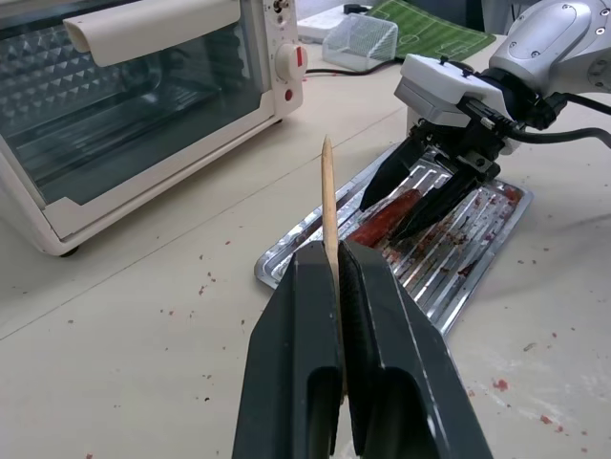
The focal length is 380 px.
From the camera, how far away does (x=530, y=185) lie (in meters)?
0.342

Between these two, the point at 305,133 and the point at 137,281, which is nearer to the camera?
the point at 137,281

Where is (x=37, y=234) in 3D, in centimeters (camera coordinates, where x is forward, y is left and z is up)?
(27.3, 19.5, -0.2)

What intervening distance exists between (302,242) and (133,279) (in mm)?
137

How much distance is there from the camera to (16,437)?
0.682 ft

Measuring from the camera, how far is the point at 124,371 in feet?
0.768

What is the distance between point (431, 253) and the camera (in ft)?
0.926

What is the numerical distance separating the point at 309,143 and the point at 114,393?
1.043ft

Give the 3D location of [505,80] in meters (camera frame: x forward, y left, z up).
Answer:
(0.266, -0.144, 0.108)

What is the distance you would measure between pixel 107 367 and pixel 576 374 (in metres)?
0.278

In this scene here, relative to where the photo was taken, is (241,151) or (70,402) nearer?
(70,402)

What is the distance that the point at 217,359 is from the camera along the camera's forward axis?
235mm

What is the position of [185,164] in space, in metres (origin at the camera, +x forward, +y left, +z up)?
(0.347, 0.109, 0.062)

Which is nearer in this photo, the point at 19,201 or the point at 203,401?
the point at 203,401

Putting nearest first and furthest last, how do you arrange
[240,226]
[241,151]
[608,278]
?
[608,278] → [240,226] → [241,151]

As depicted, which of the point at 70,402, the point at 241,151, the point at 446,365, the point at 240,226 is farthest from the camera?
the point at 241,151

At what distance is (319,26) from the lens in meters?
0.721

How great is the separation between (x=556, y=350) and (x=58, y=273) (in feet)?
1.192

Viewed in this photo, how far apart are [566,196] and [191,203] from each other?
1.126 ft

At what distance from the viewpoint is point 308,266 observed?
0.079m

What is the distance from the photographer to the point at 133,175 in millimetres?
314

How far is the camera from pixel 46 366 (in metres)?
0.242

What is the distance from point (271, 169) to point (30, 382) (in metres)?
0.272
